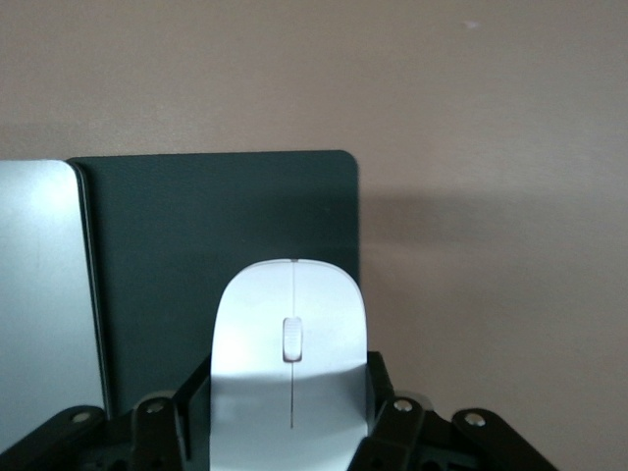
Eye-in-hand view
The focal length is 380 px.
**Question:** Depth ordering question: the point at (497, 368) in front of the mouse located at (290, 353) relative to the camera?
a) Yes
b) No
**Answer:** b

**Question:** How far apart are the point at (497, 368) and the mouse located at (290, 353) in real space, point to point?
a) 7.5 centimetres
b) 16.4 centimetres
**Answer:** b

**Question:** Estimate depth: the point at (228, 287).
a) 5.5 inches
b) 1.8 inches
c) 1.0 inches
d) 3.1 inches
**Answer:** a

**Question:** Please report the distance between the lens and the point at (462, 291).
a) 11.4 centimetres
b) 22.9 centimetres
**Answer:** b

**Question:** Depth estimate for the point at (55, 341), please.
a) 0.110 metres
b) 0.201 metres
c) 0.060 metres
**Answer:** b

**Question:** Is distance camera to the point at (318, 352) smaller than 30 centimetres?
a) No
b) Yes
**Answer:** b

